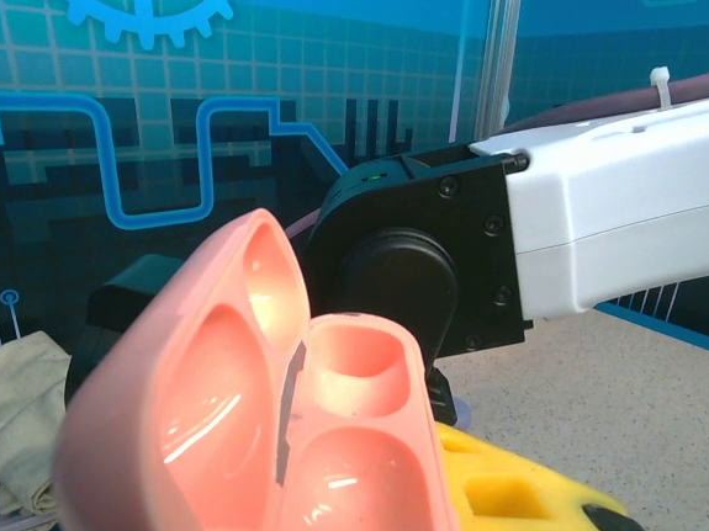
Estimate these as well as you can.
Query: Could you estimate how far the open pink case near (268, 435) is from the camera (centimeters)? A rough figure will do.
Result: ~6 cm
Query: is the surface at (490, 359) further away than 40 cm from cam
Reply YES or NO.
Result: YES
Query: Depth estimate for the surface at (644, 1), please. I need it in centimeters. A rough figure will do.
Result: ~70 cm
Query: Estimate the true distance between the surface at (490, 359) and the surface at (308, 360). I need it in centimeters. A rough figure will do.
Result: ~56 cm
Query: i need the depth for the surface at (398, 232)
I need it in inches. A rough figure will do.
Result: ~5 in
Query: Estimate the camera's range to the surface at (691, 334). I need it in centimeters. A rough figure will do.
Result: ~71 cm
